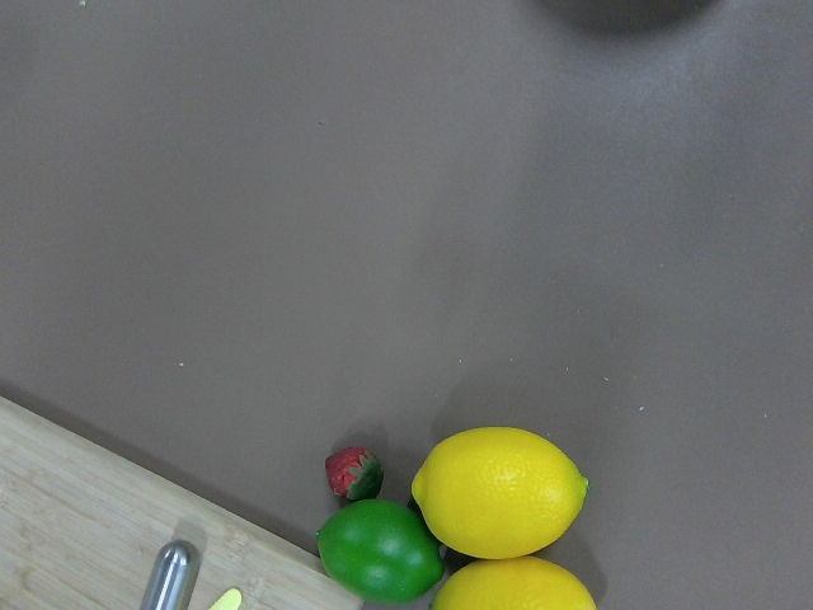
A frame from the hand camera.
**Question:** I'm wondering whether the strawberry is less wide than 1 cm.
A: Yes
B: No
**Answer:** B

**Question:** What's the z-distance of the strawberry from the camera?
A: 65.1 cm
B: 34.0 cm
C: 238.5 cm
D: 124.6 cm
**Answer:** B

